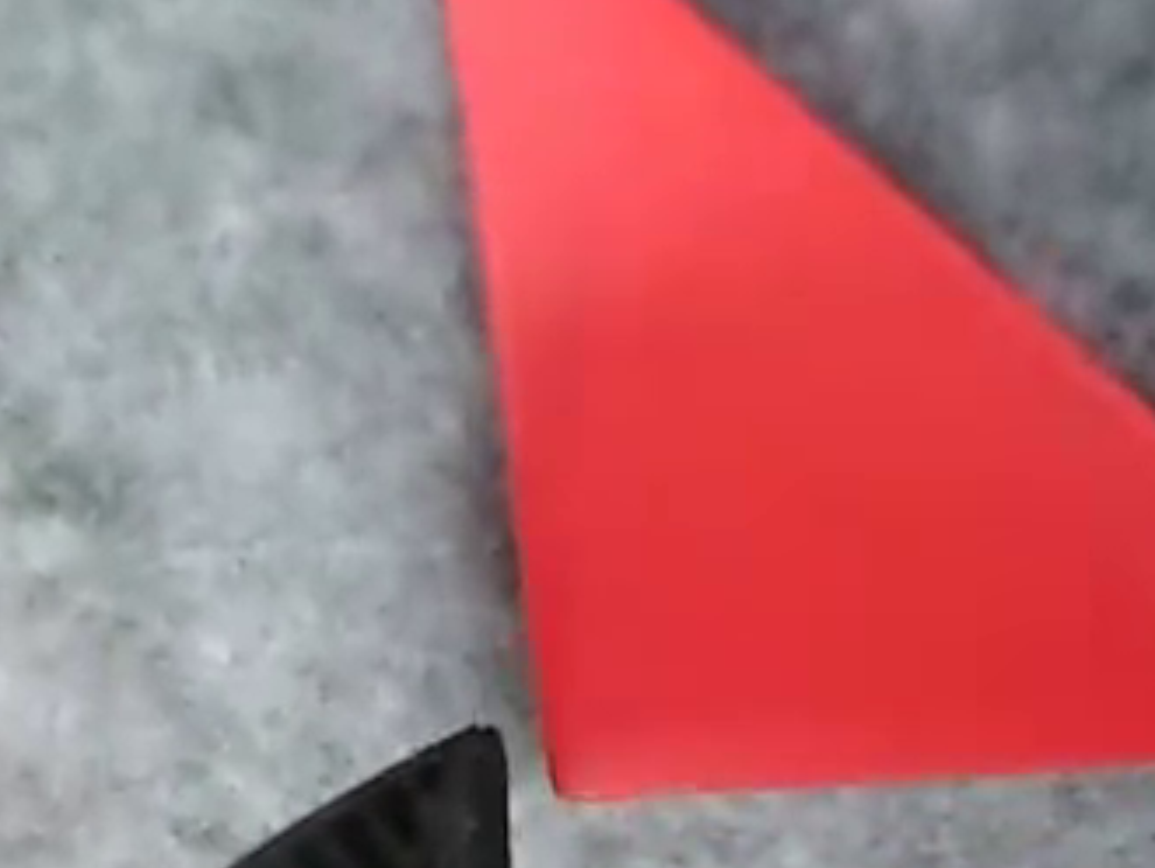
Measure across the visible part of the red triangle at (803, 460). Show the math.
True size: about 4.8 cm
Endpoints: (550, 753), (976, 261)
Size in the image = sqrt((976 - 550)^2 + (753 - 261)^2) = 651 px
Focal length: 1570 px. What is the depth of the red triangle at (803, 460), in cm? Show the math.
Distance from the camera = focal length * true size / size in the image = 1570 * 4.8 / 651 = 11.6 cm
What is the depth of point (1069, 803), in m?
0.125
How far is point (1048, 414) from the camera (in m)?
0.110
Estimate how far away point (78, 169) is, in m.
0.112
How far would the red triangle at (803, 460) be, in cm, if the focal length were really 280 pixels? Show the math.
Distance from the camera = focal length * true size / size in the image = 280 * 4.8 / 651 = 2.1 cm
